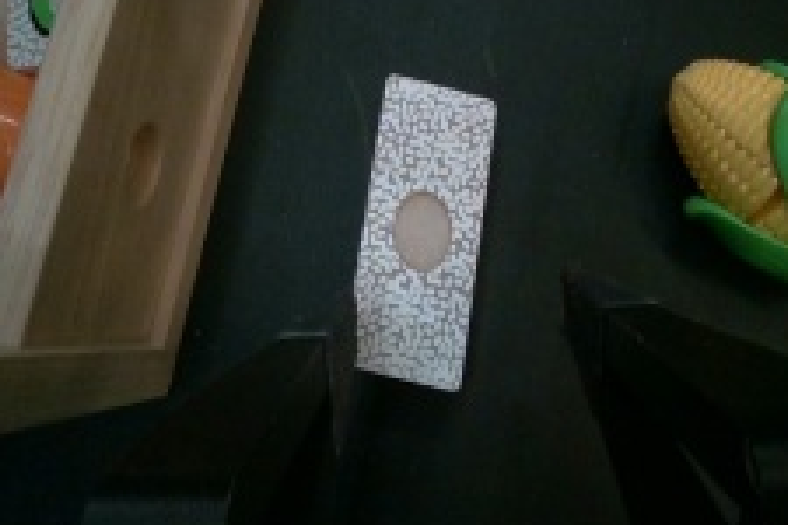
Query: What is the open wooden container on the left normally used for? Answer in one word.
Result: Storage
Query: Would you mind estimating how wide the white speckled card near (422, 232) is?
Result: 3.6 cm
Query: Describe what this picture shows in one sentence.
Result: A white speckled rectangular piece with a plain oval in its middle lies on a dark surface between two black gripper fingers, with a wooden box on the left and a yellow ear of corn with green leaves on the right.
Query: How far does the camera sit from the white speckled card near (422, 232)?
Result: 17.8 cm, roughly.
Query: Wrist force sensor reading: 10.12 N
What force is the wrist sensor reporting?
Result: 10.12 N
